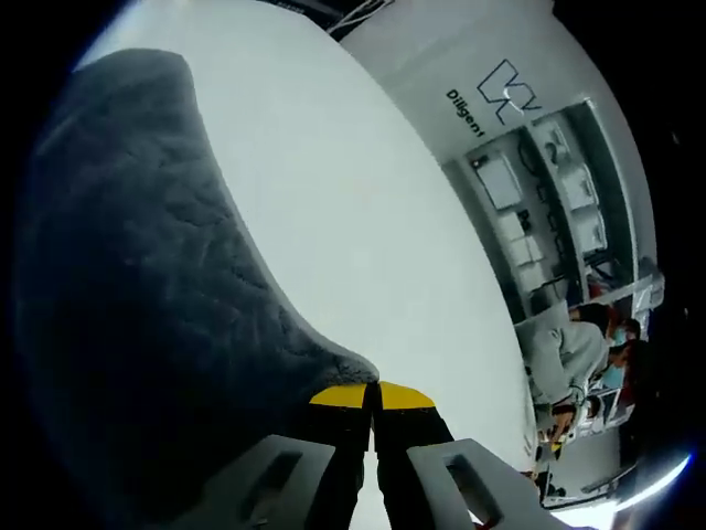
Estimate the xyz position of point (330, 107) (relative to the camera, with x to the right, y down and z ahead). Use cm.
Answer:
(-4.5, -20.9, 23.4)

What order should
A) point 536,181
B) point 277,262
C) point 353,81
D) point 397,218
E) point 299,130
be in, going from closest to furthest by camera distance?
1. point 277,262
2. point 299,130
3. point 397,218
4. point 353,81
5. point 536,181

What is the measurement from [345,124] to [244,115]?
0.467 ft

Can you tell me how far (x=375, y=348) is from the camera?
0.17 m

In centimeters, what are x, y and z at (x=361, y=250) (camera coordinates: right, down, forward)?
(-0.4, -2.0, 18.9)

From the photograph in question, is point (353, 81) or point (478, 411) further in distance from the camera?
point (353, 81)

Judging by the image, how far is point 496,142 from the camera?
1577mm

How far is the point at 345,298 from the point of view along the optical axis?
0.529ft

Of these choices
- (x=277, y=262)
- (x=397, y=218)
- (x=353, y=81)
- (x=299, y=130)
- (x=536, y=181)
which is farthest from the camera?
(x=536, y=181)

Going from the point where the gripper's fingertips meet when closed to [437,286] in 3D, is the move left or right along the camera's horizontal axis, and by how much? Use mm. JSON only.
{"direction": "right", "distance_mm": 73}

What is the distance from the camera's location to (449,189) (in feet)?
1.59

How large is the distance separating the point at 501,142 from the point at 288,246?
86.59 inches

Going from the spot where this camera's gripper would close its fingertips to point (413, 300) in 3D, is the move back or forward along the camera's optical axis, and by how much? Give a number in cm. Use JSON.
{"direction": "forward", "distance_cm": 9.3}

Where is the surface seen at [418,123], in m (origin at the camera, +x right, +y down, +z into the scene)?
(0.486, -1.418, 1.802)

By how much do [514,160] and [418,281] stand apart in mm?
2105

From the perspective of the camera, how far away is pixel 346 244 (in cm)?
17.9

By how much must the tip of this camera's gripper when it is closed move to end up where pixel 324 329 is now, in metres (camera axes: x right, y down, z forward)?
(-0.037, -0.022, 0.012)

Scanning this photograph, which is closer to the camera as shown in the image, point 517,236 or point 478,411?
point 478,411

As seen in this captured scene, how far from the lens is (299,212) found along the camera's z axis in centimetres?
15.4

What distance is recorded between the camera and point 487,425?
280 mm

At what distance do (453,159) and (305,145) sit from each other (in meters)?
2.09

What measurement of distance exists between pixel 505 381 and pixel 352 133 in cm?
54.2

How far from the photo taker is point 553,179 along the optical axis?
1.03 meters

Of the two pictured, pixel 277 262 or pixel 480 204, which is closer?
pixel 277 262

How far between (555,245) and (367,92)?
2320mm

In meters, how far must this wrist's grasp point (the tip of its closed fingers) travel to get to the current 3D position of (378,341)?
0.04

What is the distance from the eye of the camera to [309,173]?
0.17 m
